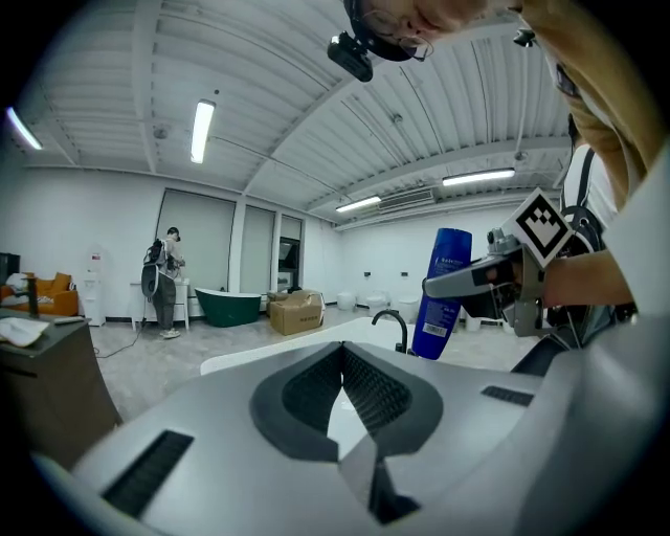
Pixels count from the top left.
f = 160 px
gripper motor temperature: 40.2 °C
1. Let me know the depth of the bottle at (437, 322). In metres, please. Tell me briefly.
Approximately 0.17 m.
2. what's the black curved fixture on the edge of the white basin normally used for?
It's a faucet, normally used to run water into the basin.
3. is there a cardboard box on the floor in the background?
Yes, a brown cardboard box is sitting on the floor.
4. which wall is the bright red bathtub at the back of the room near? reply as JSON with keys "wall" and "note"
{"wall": "the white wall with the tall windows", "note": "the bathtub is dark green, not bright red"}
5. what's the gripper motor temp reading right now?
The gripper motor is reading 40.2 °C.
6. If you stretched a string from the bottle at (437, 322) straight to point (308, 190), how long would it be (metres)? Tell me briefly.
Best guess: 3.71 m.
